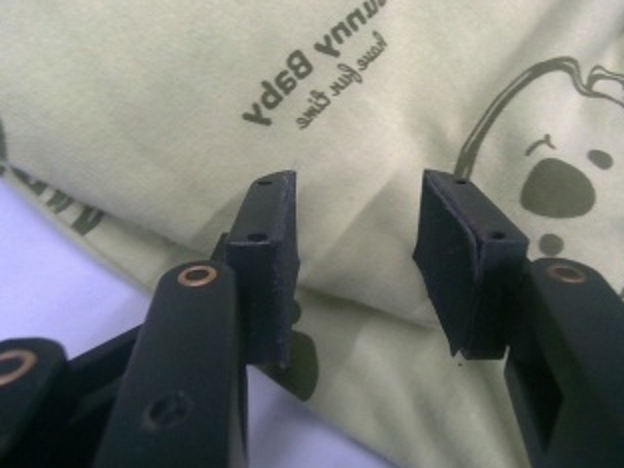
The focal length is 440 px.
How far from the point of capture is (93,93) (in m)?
0.11

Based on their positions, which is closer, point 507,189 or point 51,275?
point 51,275

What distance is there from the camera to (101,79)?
0.11 m

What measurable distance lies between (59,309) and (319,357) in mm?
65

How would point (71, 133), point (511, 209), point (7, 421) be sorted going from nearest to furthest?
point (7, 421), point (71, 133), point (511, 209)

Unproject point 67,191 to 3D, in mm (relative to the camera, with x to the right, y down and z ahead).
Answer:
(-62, -11, 113)

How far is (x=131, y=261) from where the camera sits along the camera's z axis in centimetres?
11.4

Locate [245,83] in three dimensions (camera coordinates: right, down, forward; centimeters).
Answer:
(-1.8, -4.2, 12.2)

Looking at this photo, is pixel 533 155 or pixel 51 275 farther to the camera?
pixel 533 155

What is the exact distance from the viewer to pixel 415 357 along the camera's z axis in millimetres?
111

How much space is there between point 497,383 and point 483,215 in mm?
50

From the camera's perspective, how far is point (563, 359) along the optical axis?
0.06 metres

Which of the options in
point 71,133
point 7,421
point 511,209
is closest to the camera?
point 7,421

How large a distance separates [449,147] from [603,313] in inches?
3.05

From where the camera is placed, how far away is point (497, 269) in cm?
7.9

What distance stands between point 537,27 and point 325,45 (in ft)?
0.25

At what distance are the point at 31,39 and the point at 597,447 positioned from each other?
0.470ft

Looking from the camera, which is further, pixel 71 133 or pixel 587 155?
pixel 587 155

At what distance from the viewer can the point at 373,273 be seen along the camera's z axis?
0.11 metres

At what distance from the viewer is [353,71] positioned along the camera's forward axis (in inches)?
5.02

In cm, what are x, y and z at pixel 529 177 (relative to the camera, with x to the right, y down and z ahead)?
(6.9, -1.8, 13.5)

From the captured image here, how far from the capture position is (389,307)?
113 millimetres

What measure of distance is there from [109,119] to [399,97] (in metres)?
0.08
